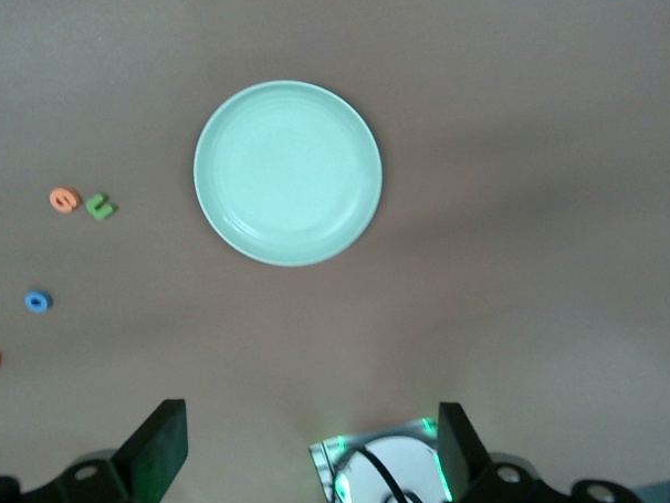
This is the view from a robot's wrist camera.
What's the z-distance of point (279, 136) from the camera? Roughly is fine. Reply in plain English.
Point (279, 136) is at a depth of 46 cm.
At what distance from the camera does point (17, 121) appear? Roughly is fine. Reply in plain English.
The camera's distance to point (17, 121) comes out to 44 cm.
Point (202, 493) and point (212, 222): which of them is farther from the lens? Reply in plain English.
When point (202, 493) and point (212, 222) are compared by camera distance, the farther is point (202, 493).
What depth does the camera see point (634, 370) at? Roughly is fine. Reply in plain English.
From where the picture was taken, point (634, 370) is about 62 cm away.
If I'm looking through this camera, how far away is point (302, 49)? Roughly is fine. Reply in plain English.
As far as I can tell, point (302, 49) is 43 cm from the camera.
What distance separates point (304, 192) from the camera? Roughly is fine. Reply in plain English.
Relative to the camera, point (304, 192) sits at a depth of 48 cm.
Estimate, in the real 3D scene, the distance from point (279, 136) to point (634, 370). Roughly is fine. Reply in plain English.
The real-world distance between point (279, 136) and point (634, 370) is approximately 61 cm.
